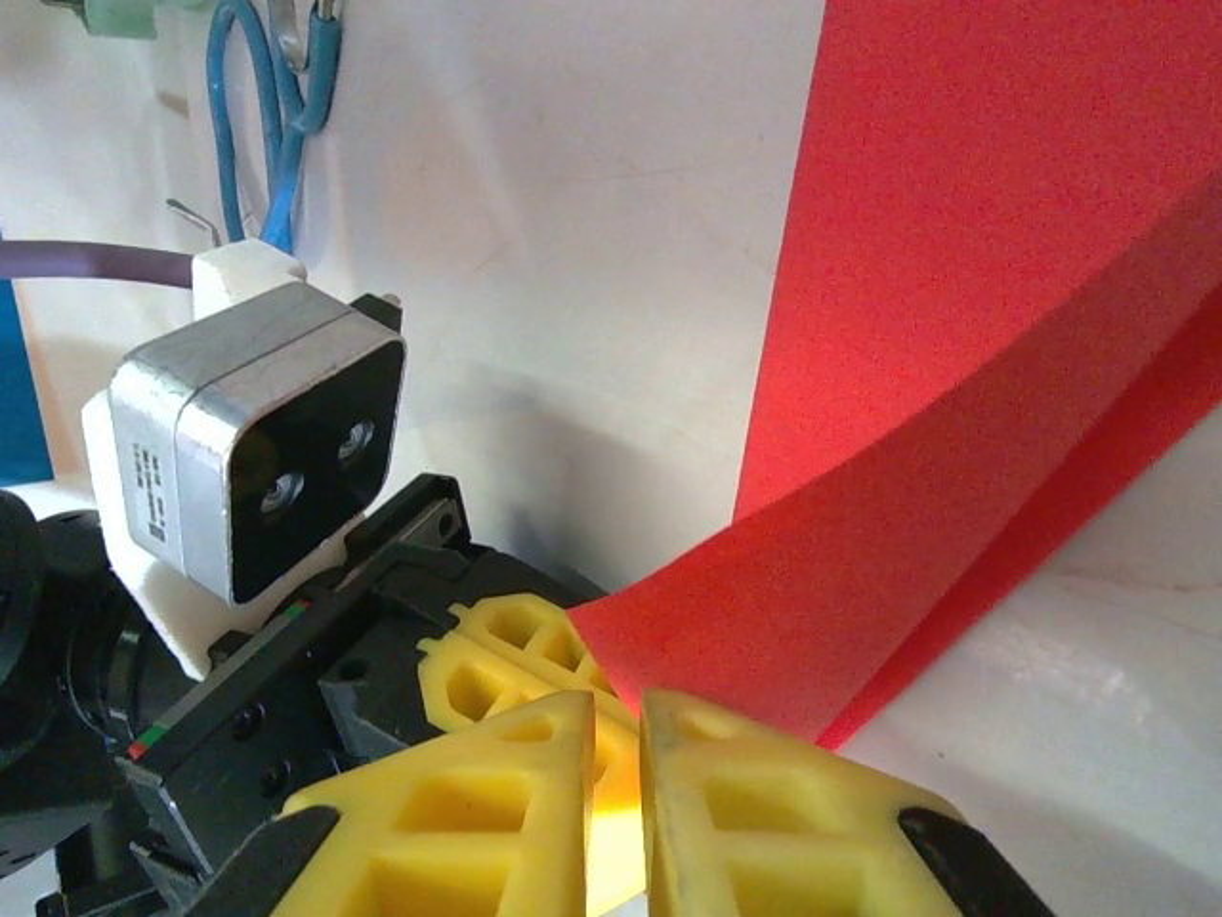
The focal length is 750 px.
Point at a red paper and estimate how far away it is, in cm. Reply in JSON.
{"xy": [1003, 234], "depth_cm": 9.4}
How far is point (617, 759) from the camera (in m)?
0.14
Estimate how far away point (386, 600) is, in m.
0.16
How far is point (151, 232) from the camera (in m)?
0.59
